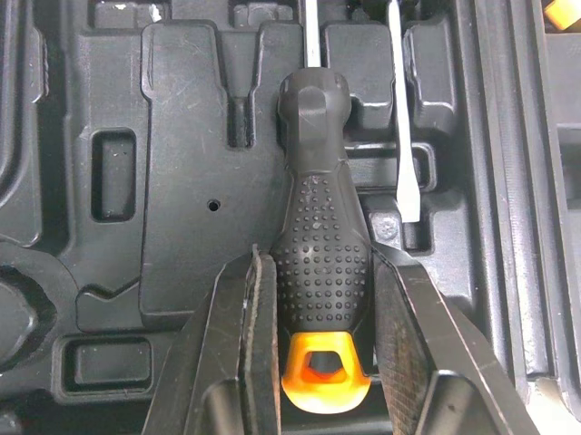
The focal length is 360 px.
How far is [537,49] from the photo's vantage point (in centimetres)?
10.8

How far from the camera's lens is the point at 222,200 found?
0.106 metres

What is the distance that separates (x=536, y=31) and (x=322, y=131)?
0.268 ft

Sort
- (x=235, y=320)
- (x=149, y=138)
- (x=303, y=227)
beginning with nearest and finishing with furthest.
(x=235, y=320)
(x=303, y=227)
(x=149, y=138)

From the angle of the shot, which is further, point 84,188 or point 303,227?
point 84,188

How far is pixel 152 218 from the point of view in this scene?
0.341 ft

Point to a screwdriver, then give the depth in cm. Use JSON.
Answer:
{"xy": [321, 245], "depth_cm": 8.0}

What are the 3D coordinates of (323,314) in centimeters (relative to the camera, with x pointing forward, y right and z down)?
(7.8, 0.7, 2.1)

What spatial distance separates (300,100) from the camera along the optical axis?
8.6 cm

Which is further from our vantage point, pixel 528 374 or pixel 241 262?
pixel 528 374

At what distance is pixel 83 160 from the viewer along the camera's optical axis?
0.116 meters

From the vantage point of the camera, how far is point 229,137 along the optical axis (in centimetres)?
10.9

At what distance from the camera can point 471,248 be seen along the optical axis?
0.355 feet

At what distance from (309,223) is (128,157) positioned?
7.5cm

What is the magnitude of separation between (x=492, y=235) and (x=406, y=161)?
34 millimetres

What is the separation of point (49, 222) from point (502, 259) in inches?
5.30

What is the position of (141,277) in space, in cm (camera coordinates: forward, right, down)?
(10.2, -4.3, 1.7)

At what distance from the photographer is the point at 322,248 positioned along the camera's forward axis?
0.263ft
